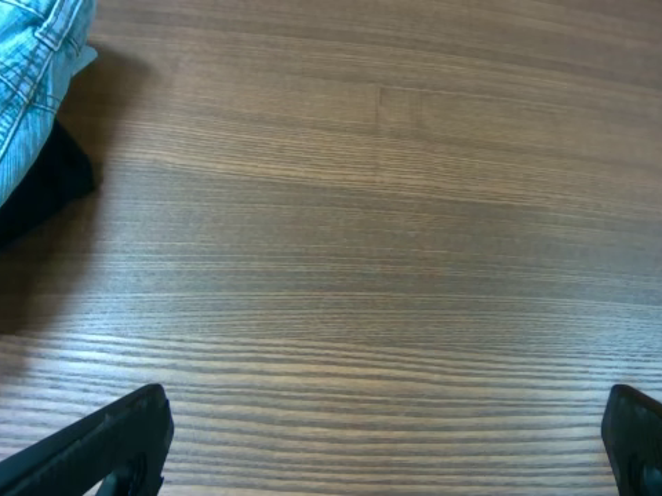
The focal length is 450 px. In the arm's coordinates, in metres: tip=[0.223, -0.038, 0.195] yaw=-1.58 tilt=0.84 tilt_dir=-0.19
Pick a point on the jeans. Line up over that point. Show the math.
Jeans: at (18, 39)
Going straight down, the gripper lands at: (323, 414)
Gap right in the image ≈ -0.192 m
Gap up in the image ≈ 0.199 m
Image right, in the arm's axes = (cos(yaw), sin(yaw)) = (cos(-1.58), sin(-1.58)) = (-0.009, -1.000)
Image up, in the arm's axes = (-sin(yaw), cos(yaw)) = (1.000, -0.009)
Move = gap right × image right + gap up × image up = -0.192 × (-0.009, -1.000) + 0.199 × (1.000, -0.009) = (0.201, 0.190) m
Goal = tip + move = (0.223, -0.038) + (0.201, 0.190) = (0.424, 0.152) m
Length of the move = √(0.201² + 0.190²) = 0.277 m
Lined up to begin with (within 0.02 m)? 0.277 ≥ 0.02, so no
